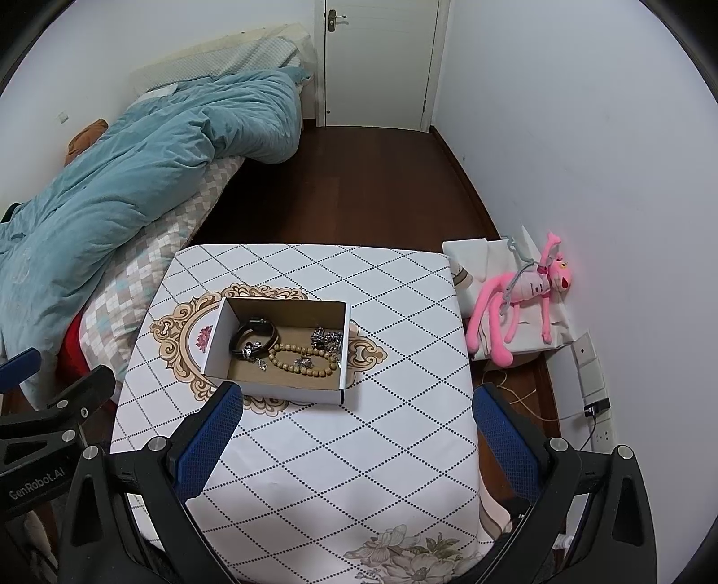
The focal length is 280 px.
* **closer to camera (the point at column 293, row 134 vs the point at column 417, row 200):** The point at column 293, row 134
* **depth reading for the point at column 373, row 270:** 19 inches
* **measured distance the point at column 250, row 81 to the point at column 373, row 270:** 57 inches
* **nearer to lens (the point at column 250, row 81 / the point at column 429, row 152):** The point at column 250, row 81
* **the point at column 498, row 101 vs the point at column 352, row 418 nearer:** The point at column 352, row 418
